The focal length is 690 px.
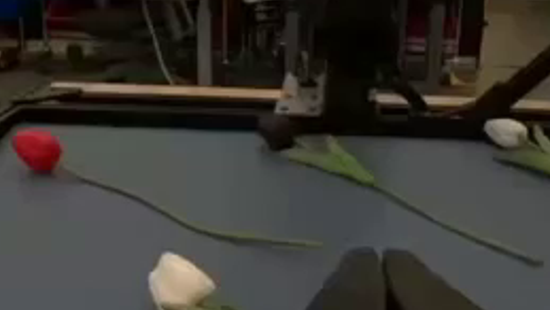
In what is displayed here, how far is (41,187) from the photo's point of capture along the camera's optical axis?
615 millimetres

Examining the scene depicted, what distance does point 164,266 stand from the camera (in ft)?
1.38

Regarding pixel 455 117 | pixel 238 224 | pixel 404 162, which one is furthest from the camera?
pixel 455 117

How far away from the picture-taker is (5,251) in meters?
0.51

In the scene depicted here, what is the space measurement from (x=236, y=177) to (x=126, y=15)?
11.221ft

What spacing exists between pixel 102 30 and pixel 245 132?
3.45m

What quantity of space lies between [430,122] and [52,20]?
403.5cm

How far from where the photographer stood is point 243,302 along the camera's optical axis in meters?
0.44

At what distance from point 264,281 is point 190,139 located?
1.013 ft

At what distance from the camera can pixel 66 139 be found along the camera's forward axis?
2.429 feet

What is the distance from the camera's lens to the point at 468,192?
609mm

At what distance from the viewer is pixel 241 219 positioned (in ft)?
1.81

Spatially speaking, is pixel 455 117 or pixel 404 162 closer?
pixel 404 162

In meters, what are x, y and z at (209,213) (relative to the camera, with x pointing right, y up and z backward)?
(-0.052, -0.048, -0.566)

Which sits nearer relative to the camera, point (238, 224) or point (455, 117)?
point (238, 224)

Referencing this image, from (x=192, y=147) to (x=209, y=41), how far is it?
7.817ft

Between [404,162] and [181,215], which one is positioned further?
[404,162]

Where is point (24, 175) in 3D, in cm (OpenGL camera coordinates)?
(-22.6, -1.9, -64.2)

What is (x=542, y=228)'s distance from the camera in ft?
1.76

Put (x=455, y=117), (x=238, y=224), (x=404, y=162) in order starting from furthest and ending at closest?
1. (x=455, y=117)
2. (x=404, y=162)
3. (x=238, y=224)

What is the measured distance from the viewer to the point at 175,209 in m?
0.57

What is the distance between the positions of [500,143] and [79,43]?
4.27 metres

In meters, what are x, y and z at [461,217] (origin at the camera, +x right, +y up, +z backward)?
(0.154, -0.052, -0.555)
